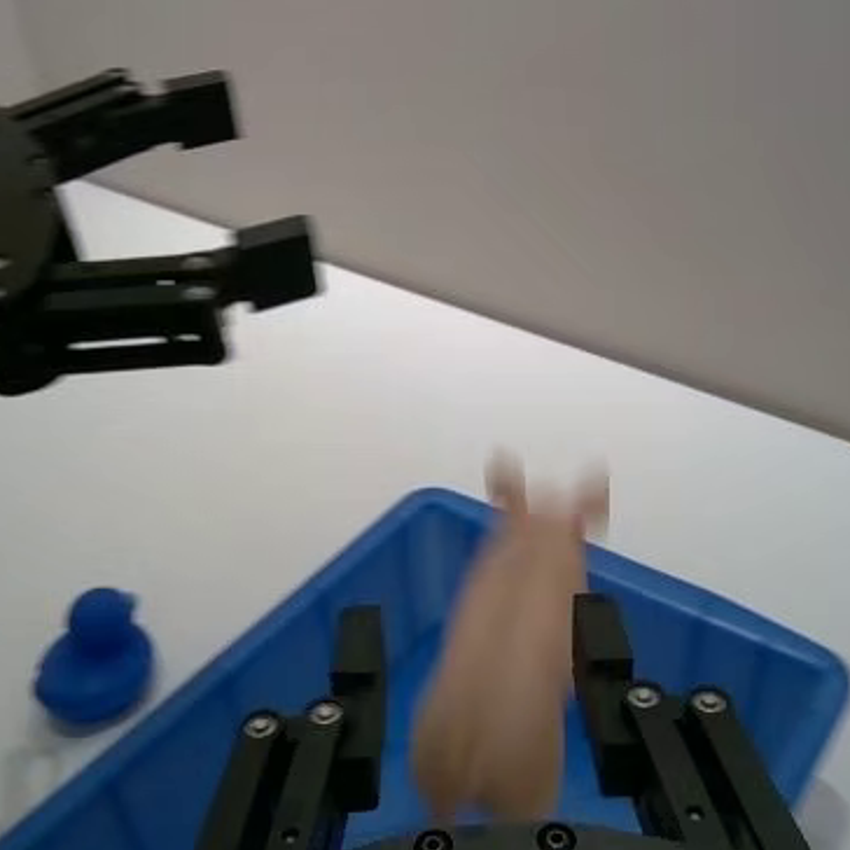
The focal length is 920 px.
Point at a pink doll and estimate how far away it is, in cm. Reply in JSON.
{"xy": [505, 657], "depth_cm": 16.4}
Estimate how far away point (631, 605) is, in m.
0.34
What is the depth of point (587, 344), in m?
0.61
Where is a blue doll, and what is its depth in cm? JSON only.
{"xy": [94, 652], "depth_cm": 37.1}
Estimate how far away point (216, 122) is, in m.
0.26
